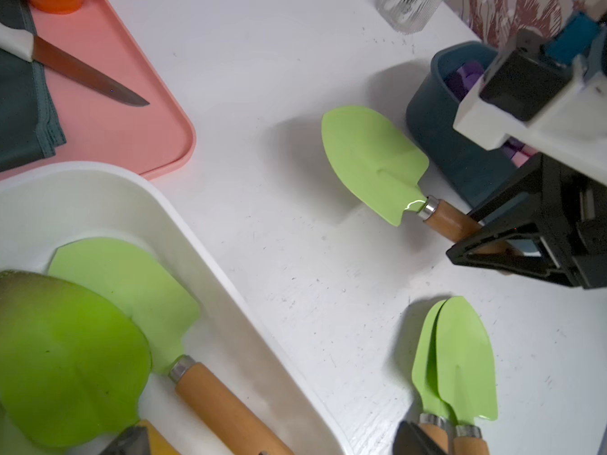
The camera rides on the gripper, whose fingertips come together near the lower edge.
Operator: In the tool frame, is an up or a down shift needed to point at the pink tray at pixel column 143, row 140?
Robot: Up.
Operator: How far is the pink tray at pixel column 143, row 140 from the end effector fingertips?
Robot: 25.0 centimeters.
